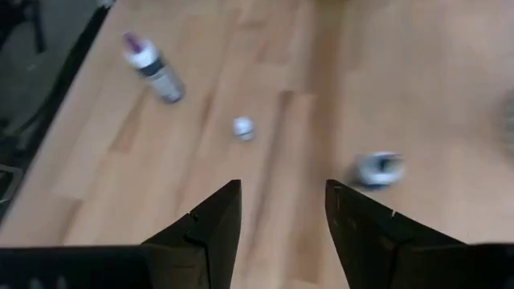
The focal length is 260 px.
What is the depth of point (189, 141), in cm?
35.0
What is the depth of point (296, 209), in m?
0.31
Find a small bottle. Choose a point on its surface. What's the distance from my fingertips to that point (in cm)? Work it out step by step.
Where the fingertips would meet: pixel (284, 189), depth ≈ 10.9 cm
Small bottle: pixel (143, 57), depth ≈ 28.5 cm
Ahead = object depth − fingertip depth = 28.5 − 10.9 = 17.6 cm
Right of the fingertips ≈ -13.8 cm
Down from the fingertips ≈ -11.6 cm
Total distance = √(ahead² + right² + down²) = √(17.6² + (-13.8)² + (-11.6)²) = 25.2 cm
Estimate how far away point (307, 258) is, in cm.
29.1
